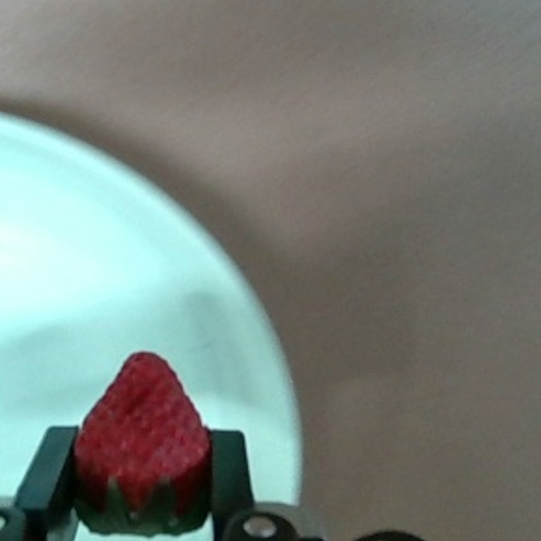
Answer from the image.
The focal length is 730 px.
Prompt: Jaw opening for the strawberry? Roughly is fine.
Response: I'd say 3 centimeters.

